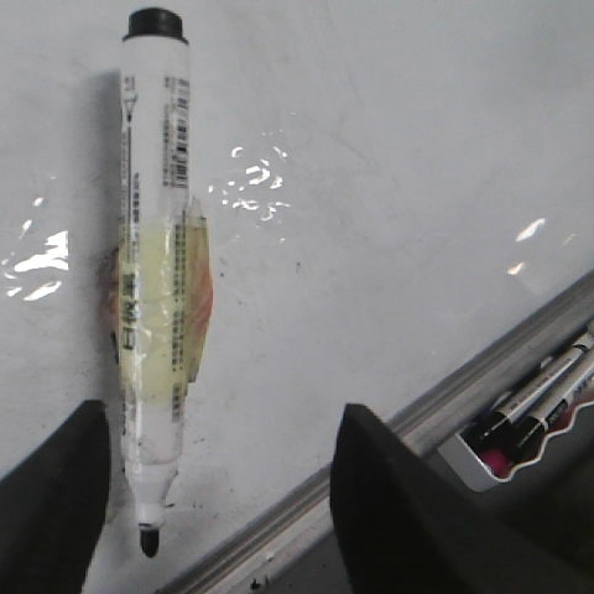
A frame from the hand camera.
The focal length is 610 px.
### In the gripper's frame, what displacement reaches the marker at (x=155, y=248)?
1.6 centimetres to the left, 2.8 centimetres up, 3.5 centimetres forward

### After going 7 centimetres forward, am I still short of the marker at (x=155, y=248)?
no

